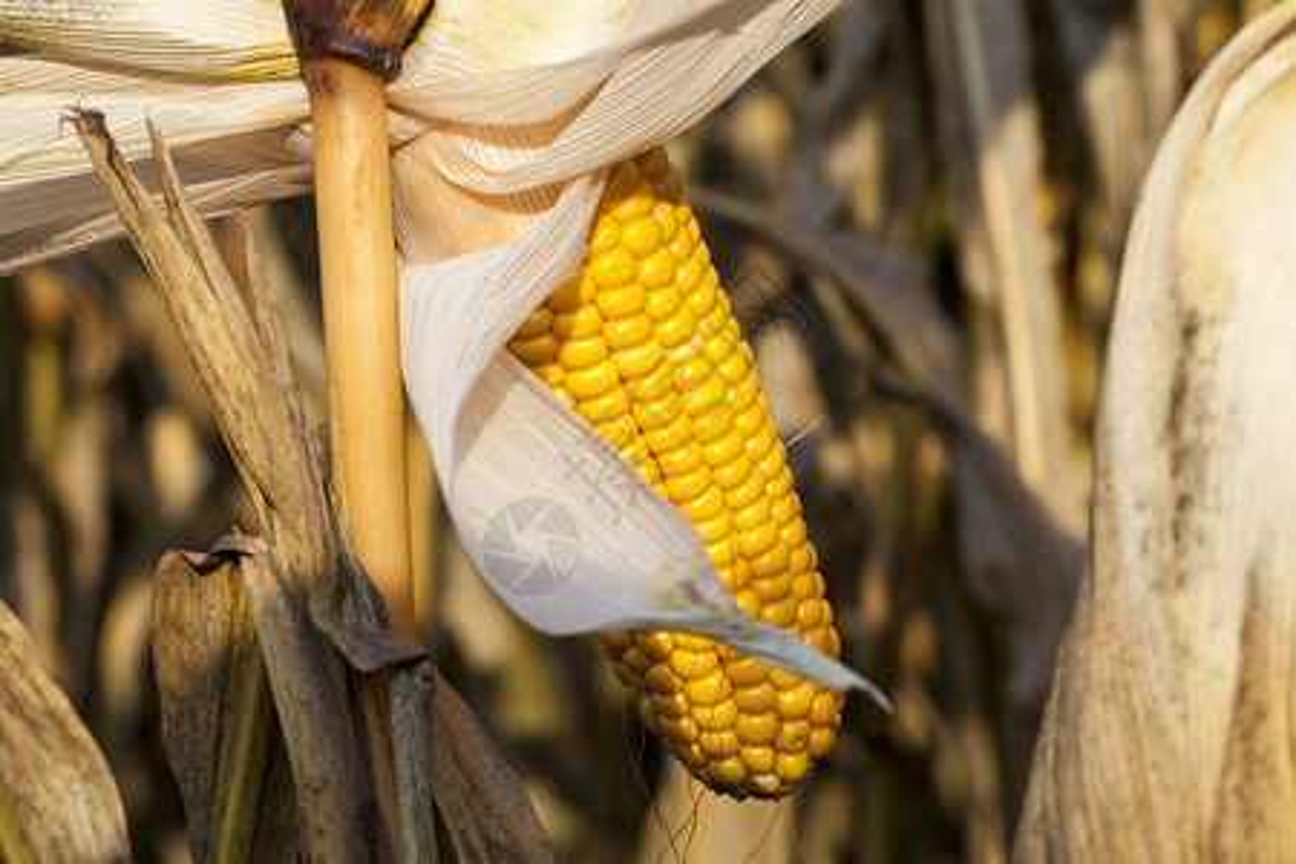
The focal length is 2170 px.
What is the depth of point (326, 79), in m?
0.527
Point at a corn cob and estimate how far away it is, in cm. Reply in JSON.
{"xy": [701, 465], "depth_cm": 55.6}
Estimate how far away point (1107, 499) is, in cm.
57.8
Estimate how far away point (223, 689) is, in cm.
55.8
